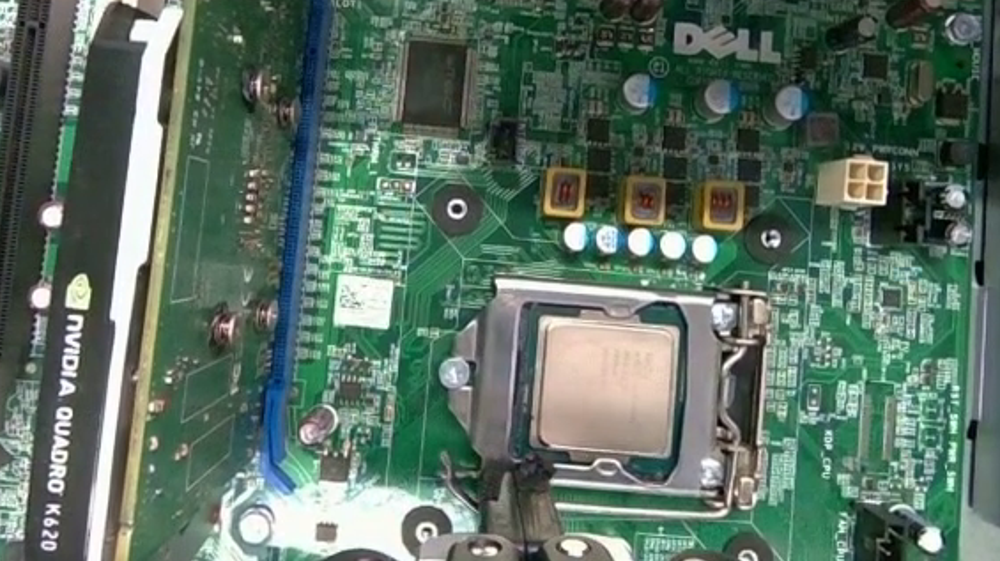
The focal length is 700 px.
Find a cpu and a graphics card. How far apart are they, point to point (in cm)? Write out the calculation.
Cpu: at (607, 381), depth ≈ 15.9 cm
Graphics card: at (98, 305), depth ≈ 9.3 cm
Gap across the image ≈ 8.6 cm
Depth gap = 15.9 - 9.3 = 6.6 cm
Total distance = √(gap across the image² + depth gap²) = √(8.6² + 6.6²) = 10.8 cm
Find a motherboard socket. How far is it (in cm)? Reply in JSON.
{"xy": [737, 391], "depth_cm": 16.3}
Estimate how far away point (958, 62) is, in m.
0.170
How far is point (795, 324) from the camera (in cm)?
16.6
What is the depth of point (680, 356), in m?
0.161
